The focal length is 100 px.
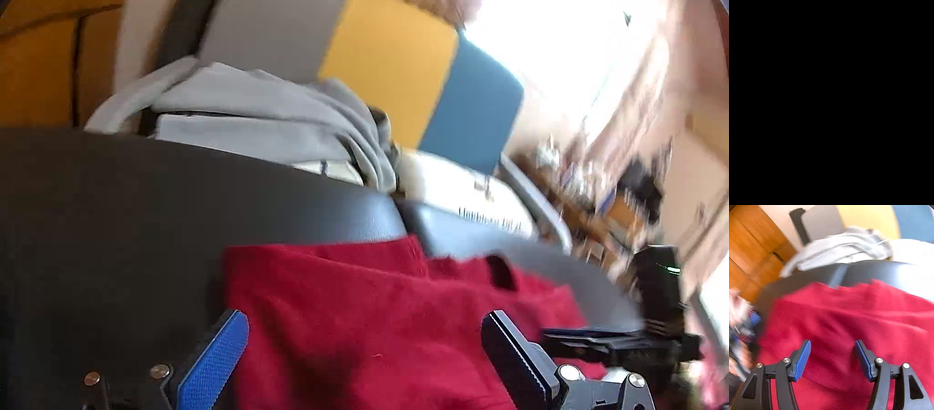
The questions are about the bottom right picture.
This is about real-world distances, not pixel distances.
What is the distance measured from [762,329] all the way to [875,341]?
0.444 m

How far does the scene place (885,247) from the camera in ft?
1.501

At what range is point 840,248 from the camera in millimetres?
496

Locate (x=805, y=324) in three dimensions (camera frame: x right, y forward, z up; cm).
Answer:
(-5.1, 18.3, -3.3)

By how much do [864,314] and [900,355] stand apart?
0.081 m

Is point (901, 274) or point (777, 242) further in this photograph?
point (777, 242)

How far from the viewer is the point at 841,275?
0.921ft

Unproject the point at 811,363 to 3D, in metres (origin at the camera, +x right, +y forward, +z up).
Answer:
(-0.034, 0.143, -0.093)

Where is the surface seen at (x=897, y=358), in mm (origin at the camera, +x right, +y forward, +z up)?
(84, 89, -63)

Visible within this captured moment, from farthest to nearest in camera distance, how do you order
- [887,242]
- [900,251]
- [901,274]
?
1. [887,242]
2. [900,251]
3. [901,274]

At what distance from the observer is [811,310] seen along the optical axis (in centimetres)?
18.9

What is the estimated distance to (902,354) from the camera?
0.294 feet

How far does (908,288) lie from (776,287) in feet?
1.937

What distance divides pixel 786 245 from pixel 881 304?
1.433 m

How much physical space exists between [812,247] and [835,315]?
72.2 cm

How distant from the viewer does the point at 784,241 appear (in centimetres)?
100.5

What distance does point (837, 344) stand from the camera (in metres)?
0.136

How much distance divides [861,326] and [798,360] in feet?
0.311

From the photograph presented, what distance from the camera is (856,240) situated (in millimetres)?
465

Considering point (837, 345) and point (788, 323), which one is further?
point (788, 323)

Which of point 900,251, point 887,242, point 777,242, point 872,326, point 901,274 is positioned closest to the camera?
point 872,326

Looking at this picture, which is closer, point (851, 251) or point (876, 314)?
point (876, 314)

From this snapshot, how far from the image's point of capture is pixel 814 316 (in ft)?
0.586
